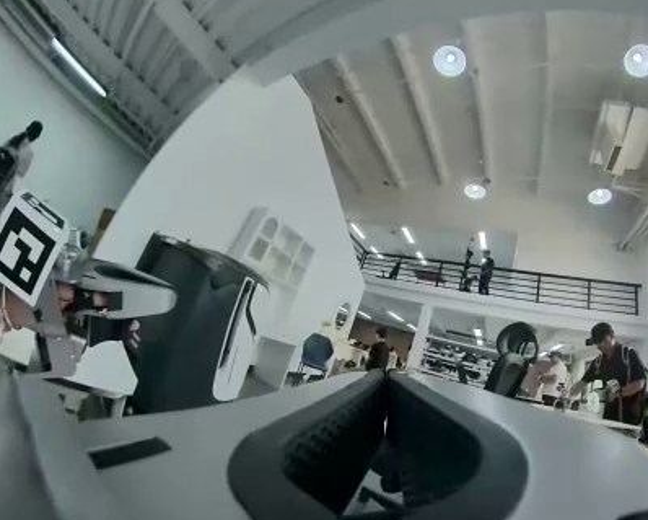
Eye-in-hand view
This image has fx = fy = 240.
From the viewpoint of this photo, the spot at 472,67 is 3.27 meters away.
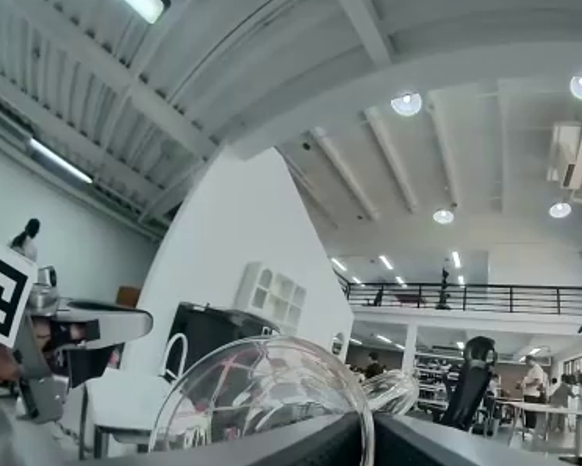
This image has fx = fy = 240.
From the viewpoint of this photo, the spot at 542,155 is 3.51 meters away.
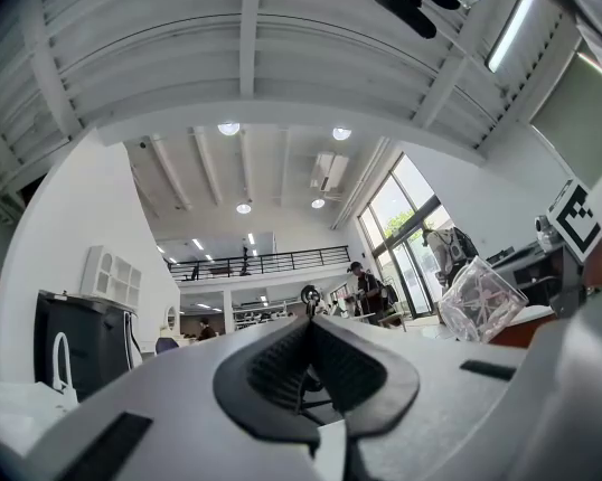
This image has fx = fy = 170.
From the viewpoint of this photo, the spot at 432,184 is 3.21 meters away.
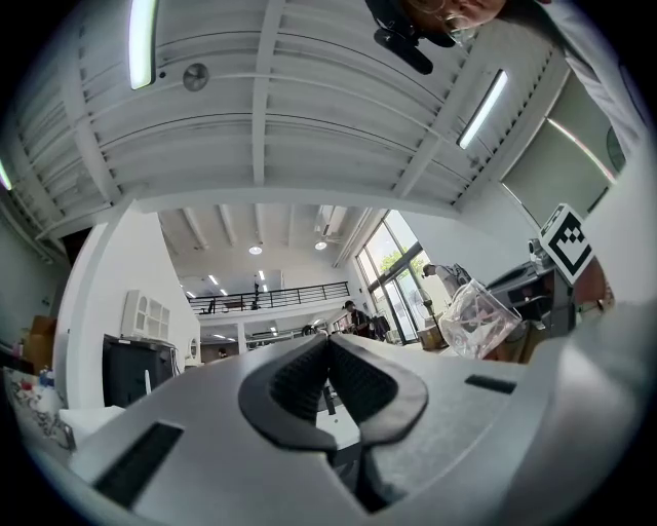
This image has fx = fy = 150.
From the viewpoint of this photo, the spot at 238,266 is 6.81 meters away.
